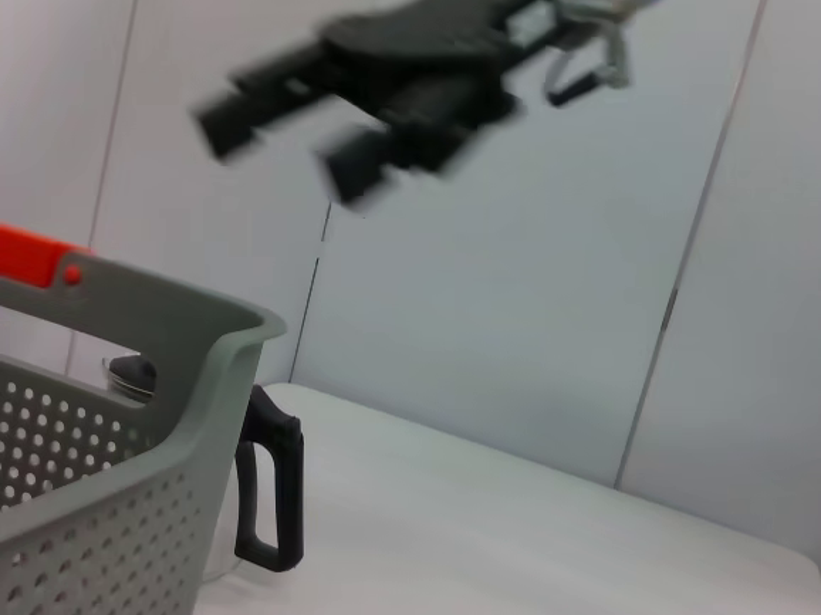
From the camera's point of view, does the grey-green storage bin located at <111, 480> need to move closer or farther to get to the black handle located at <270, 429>?
A. farther
B. closer
A
Centring the grey-green storage bin located at <111, 480> horizontally in the frame: does it need to travel right or left?
A. left
B. right
B
Tell me which way the black handle should move sideways to be centred in the frame.
A. right
B. left
A
